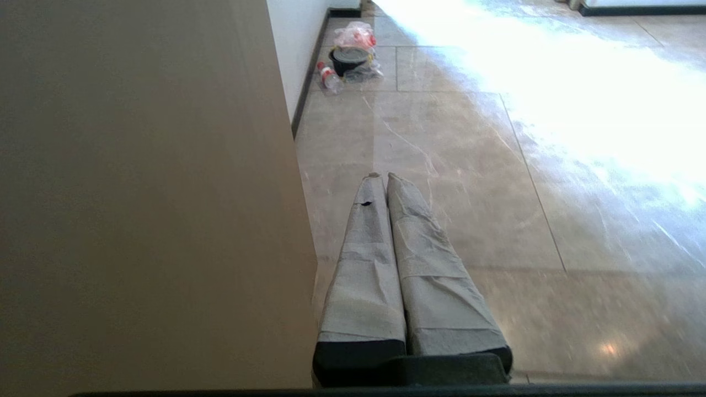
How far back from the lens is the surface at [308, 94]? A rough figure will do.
1.4 m

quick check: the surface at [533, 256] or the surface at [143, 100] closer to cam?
the surface at [143, 100]

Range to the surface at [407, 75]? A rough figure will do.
1.5 m

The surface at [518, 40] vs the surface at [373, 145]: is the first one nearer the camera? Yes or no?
no

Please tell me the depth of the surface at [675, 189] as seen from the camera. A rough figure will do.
1.0 m

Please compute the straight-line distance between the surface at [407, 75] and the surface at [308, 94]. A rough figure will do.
0.4 m

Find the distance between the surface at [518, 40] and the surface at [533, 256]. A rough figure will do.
1.3 m

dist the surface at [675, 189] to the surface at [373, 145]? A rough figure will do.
0.9 m

